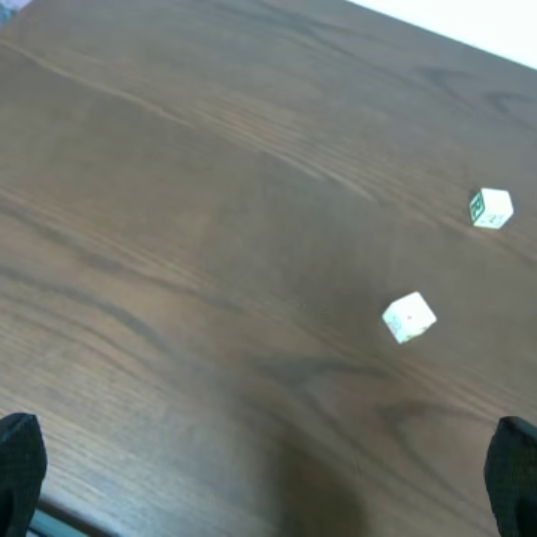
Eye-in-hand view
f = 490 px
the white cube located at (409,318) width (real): 3.8 centimetres
